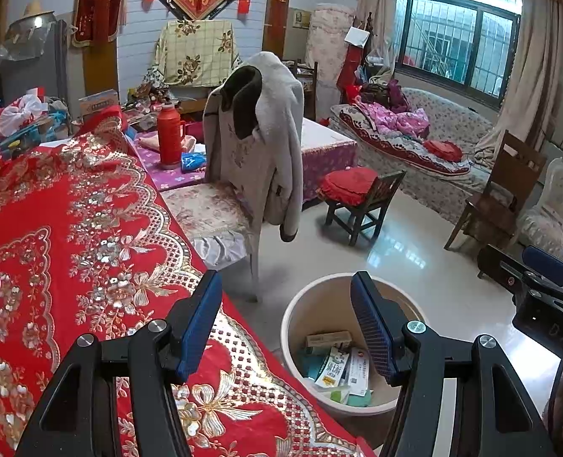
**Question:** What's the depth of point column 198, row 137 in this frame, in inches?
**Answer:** 64.2 in

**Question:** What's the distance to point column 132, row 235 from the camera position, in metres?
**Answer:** 0.428 m

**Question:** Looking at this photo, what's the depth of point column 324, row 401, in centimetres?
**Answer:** 29.1 cm

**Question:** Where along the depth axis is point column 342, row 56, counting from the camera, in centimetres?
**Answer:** 272.9 cm

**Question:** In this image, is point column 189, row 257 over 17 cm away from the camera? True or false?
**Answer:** true

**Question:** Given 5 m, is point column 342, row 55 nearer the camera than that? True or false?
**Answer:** true

